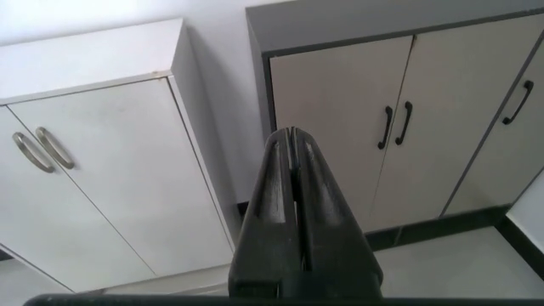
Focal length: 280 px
depth from camera for the spot at pixel (231, 240)
A) 0.250 m B) 0.389 m C) 0.936 m D) 0.603 m
C)
